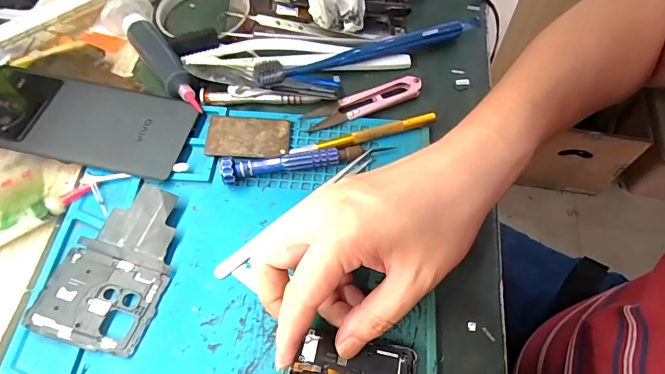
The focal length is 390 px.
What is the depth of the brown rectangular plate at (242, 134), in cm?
29.4
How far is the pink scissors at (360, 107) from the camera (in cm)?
31.1
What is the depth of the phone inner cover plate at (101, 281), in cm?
24.7
